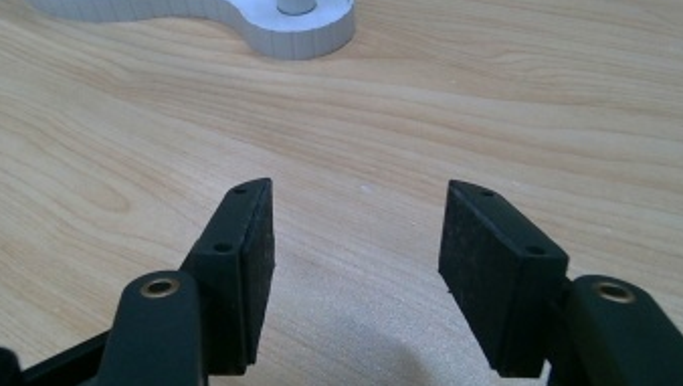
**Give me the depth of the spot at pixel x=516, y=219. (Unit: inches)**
~3.3 inches

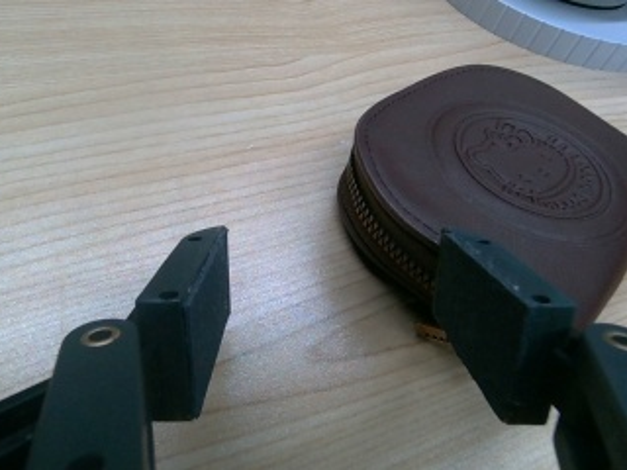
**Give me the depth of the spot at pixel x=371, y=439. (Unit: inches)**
~4.3 inches

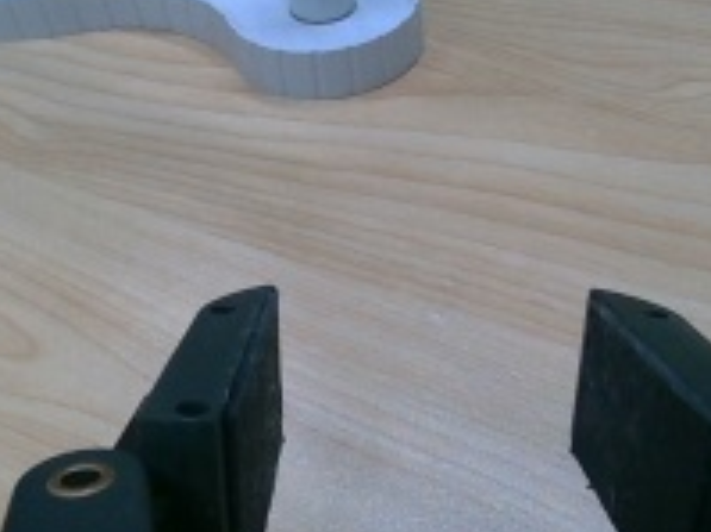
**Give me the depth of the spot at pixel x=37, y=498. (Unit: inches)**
~2.6 inches

